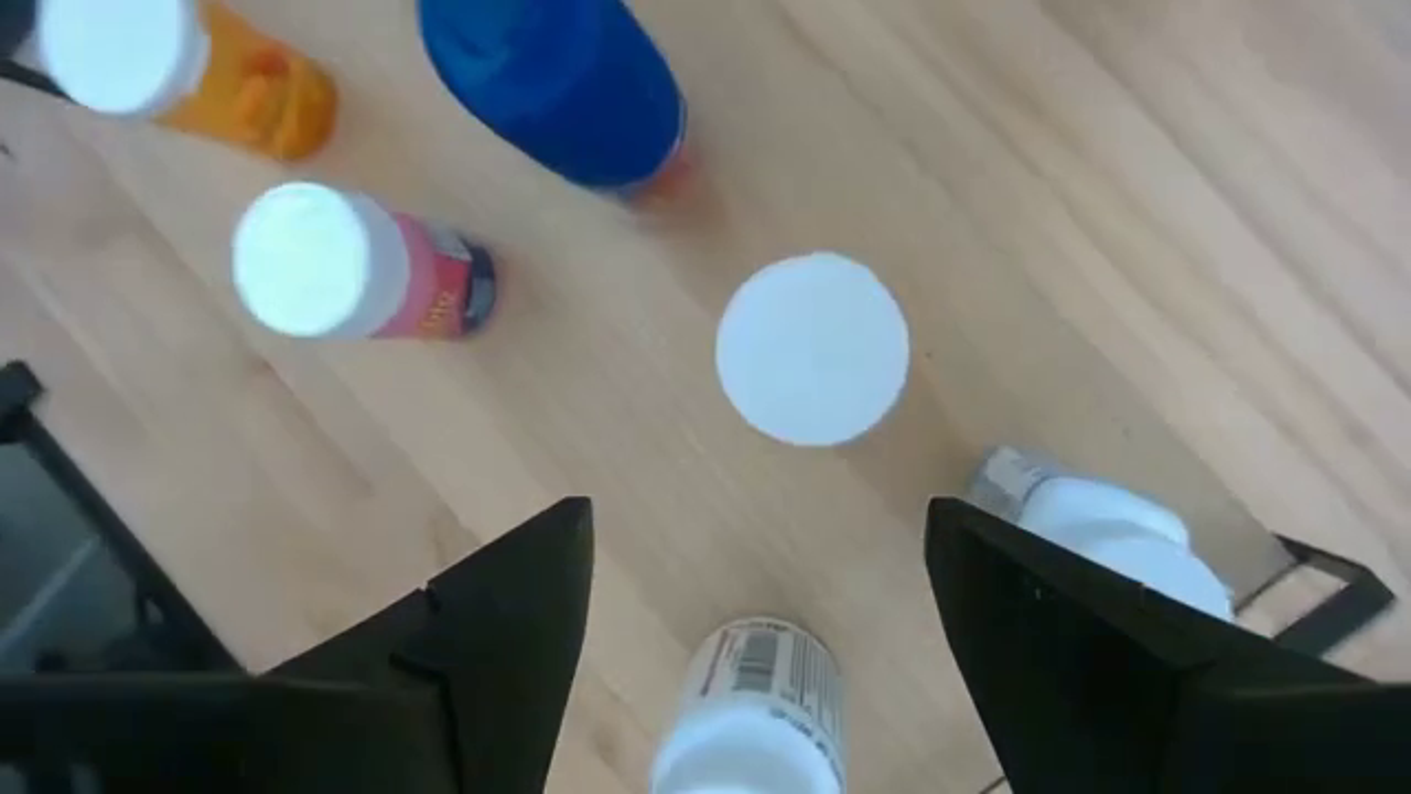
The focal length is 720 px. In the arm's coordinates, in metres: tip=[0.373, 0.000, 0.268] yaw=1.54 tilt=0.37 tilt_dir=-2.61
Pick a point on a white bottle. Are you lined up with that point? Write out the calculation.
White bottle: at (1085, 514)
Spot straight below the gripper: (808, 439)
Offset right in the image: about 0.065 m
Offset up in the image: about -0.009 m
Image right, in the arm's axes = (cos(yaw), sin(yaw)) = (cos(1.54), sin(1.54)) = (0.031, 1.000)
Image up, in the arm's axes = (-sin(yaw), cos(yaw)) = (-1.000, 0.031)
Move = offset right * image right + offset up * image up = 0.065 * (0.031, 1.000) + (-0.009) * (-1.000, 0.031) = (0.011, 0.065) m
New position = tip + move = (0.373, 0.000) + (0.011, 0.065) = (0.384, 0.065) m
Length of the move = sqrt(0.011^2 + 0.065^2) = 0.066 m
Lined up (within 0.02 m)? 0.066 >= 0.02, so no
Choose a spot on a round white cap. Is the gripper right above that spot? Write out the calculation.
Round white cap: at (810, 340)
Spot straight below the gripper: (808, 439)
Offset right in the image: about 0.003 m
Offset up in the image: about 0.030 m
Image right, in the arm's axes = (cos(yaw), sin(yaw)) = (cos(1.54), sin(1.54)) = (0.031, 1.000)
Image up, in the arm's axes = (-sin(yaw), cos(yaw)) = (-1.000, 0.031)
Move = offset right * image right + offset up * image up = 0.003 * (0.031, 1.000) + 0.030 * (-1.000, 0.031) = (-0.030, 0.004) m
New position = tip + move = (0.373, 0.000) + (-0.030, 0.004) = (0.343, 0.004) m
Length of the move = sqrt((-0.030)^2 + 0.004^2) = 0.030 m
Lined up (within 0.02 m)? 0.030 >= 0.02, so no
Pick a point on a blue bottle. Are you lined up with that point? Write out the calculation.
Blue bottle: at (552, 65)
Spot straight below the gripper: (808, 439)
Offset right in the image: about -0.049 m
Offset up in the image: about 0.087 m
Image right, in the arm's axes = (cos(yaw), sin(yaw)) = (cos(1.54), sin(1.54)) = (0.031, 1.000)
Image up, in the arm's axes = (-sin(yaw), cos(yaw)) = (-1.000, 0.031)
Move = offset right * image right + offset up * image up = -0.049 * (0.031, 1.000) + 0.087 * (-1.000, 0.031) = (-0.089, -0.046) m
New position = tip + move = (0.373, 0.000) + (-0.089, -0.046) = (0.284, -0.046) m
Length of the move = sqrt((-0.089)^2 + (-0.046)^2) = 0.100 m
Lined up (within 0.02 m)? 0.100 >= 0.02, so no
